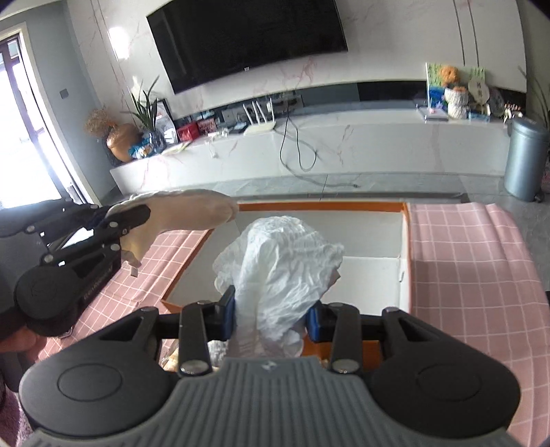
How far away does the black TV @ column 248, row 37 sit from the point where this was shot, in metres? 1.175
What is the distance between the camera and the open orange-edged white box @ column 371, row 237, in metres? 0.393
Give the depth of pixel column 371, row 182 relative to the camera. Use metres. 1.325
Give me the range from the camera to the crumpled white cloth @ column 282, row 261. Use metres. 0.131
